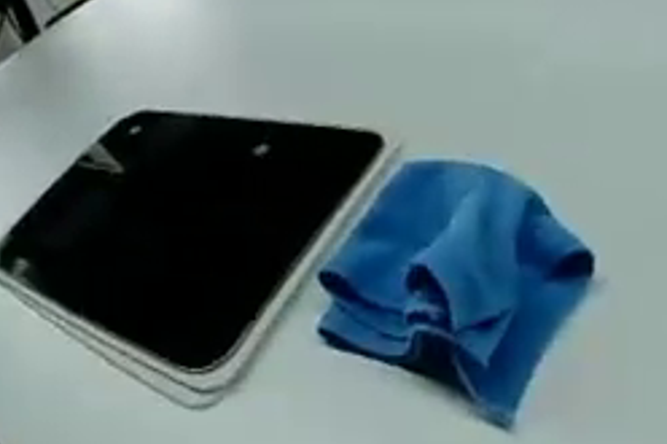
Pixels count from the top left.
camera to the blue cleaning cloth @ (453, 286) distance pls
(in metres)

0.173 metres.

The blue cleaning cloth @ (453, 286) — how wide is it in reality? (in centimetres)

8.7 centimetres.

